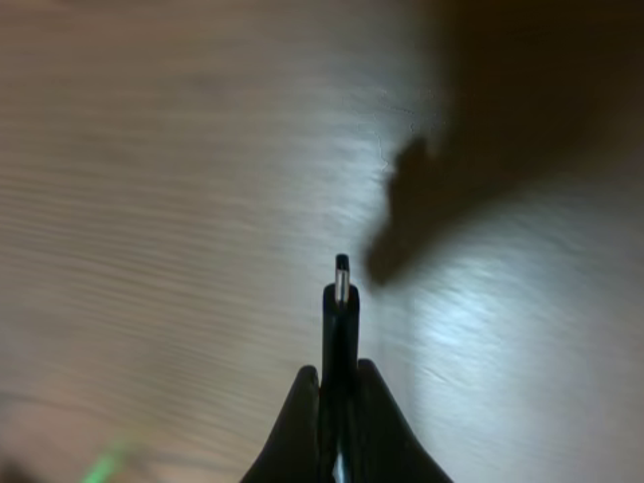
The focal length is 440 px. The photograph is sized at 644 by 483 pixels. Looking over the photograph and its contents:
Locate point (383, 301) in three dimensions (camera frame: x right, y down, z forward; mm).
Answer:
(15, 15, 109)

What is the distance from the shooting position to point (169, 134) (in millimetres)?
104

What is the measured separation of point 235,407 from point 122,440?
98 millimetres

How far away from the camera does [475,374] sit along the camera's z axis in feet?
0.365

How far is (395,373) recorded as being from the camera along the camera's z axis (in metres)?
0.122

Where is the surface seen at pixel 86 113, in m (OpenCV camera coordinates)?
(-0.060, -0.033, 0.110)

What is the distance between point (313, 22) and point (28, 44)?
7.5 cm

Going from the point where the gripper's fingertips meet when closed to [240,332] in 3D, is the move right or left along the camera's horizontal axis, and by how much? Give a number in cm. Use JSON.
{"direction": "left", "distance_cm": 2.6}

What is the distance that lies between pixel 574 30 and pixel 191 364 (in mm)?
147

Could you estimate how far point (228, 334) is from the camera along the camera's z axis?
140 mm

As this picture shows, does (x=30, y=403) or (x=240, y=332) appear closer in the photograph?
(x=240, y=332)

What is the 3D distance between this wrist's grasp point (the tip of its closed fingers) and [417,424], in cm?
5.0

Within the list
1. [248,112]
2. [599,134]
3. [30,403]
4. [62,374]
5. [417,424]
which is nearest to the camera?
[599,134]

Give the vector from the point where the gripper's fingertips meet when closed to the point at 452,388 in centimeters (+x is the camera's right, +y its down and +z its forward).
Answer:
(3.5, 0.5, 2.2)

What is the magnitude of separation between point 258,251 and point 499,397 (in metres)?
0.074

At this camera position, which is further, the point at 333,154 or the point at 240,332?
the point at 240,332

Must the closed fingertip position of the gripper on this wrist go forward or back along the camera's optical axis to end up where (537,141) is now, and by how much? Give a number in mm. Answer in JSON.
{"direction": "back", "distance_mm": 19}

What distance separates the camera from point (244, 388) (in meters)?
0.153

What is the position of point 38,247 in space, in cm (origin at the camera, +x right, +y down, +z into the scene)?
(-9.9, 0.2, 15.2)

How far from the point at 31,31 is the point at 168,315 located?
0.088 metres

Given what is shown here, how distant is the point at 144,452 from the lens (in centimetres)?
22.0

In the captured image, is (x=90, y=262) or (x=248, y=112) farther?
(x=90, y=262)

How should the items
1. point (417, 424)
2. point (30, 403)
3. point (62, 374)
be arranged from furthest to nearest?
1. point (30, 403)
2. point (62, 374)
3. point (417, 424)

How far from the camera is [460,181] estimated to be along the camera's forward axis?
0.085 meters

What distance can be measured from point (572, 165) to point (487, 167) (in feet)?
0.046

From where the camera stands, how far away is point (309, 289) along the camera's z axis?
0.378 ft

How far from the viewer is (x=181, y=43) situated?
91 mm
